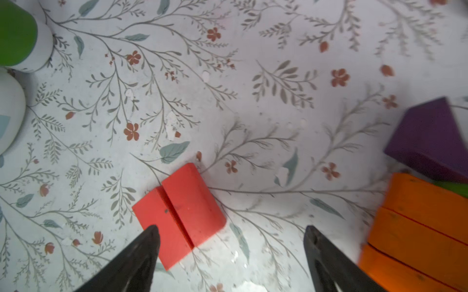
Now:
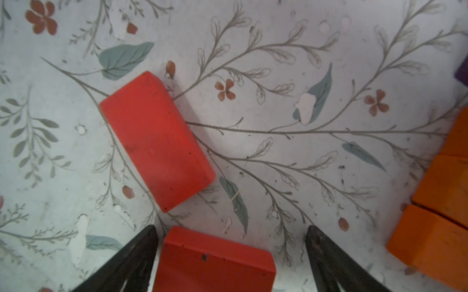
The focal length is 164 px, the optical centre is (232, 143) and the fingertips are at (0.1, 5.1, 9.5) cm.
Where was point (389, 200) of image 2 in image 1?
[350, 240]
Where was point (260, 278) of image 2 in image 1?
out of view
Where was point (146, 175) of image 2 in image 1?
[185, 223]
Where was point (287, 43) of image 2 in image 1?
[267, 137]
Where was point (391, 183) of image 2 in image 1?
[350, 227]
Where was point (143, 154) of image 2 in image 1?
[184, 210]
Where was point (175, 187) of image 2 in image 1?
[202, 230]
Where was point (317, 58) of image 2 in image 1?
[287, 145]
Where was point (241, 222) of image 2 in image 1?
[245, 254]
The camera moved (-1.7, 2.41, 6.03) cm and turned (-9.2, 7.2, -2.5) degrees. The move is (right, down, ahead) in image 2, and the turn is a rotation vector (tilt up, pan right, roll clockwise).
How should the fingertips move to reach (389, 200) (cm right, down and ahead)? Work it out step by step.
Match in image 1: (350, 240)
Lens distortion: small
Corrected for the turn = (350, 240) rotated by (9.2, -7.2, 2.5) degrees = (311, 206)
Shift in x = 311 - 389 = -78 px
Pixels from centre = 311 - 232 = 79 px
Depth = (focal length * move right - pixels from centre * move ahead) / shift = (164 * (-1.7) - 79 * 6.03) / (-78) = (-278.8 - 476.37) / (-78) = -755.17 / (-78) = 9.7 cm
Right of the camera: about 9.4 cm
Down from the camera: about 3.2 cm
From the fingertips = (right, down, depth) - fingertips = (9.4, 3.2, 9.7) - (0.1, 5.1, 9.5) = (9.3, -1.9, 0.2) cm
If I closed now, would that point be between the fingertips? no
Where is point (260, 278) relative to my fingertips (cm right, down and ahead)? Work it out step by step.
Match in image 1: out of view, so can't triangulate
Depth: about 8.6 cm
Right of the camera: about 1.5 cm
Down from the camera: about 6.7 cm
From the fingertips = (right, down, depth) - fingertips = (1.5, 6.7, 8.6) - (0.1, 5.1, 9.5) = (1.4, 1.6, -0.9) cm
If I closed now, would that point be between the fingertips? maybe
